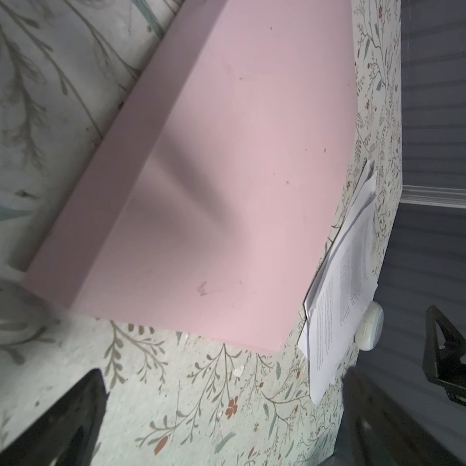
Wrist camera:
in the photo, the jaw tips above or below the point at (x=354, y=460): Above
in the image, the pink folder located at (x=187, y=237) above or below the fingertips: Above
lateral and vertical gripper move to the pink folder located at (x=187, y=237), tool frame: Left by 0.014m, up by 0.033m
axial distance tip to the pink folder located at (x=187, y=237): 0.044m
